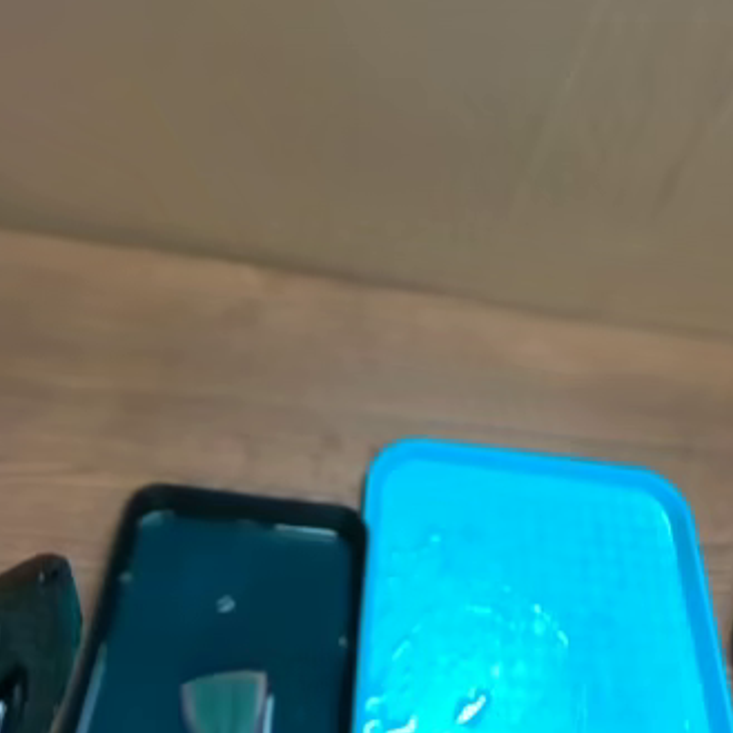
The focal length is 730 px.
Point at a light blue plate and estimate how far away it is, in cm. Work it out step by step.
Position in the image: (540, 636)
Opposite edges: (366, 588), (707, 588)
Size in the image = 707 - 366 = 341 px
Actual size ~ 29.7 cm
Depth = focal length * actual size / size in the image = 730 * 29.7 / 341 = 63.6 cm
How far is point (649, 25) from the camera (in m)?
0.549
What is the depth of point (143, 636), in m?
0.517
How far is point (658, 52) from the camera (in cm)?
56.5
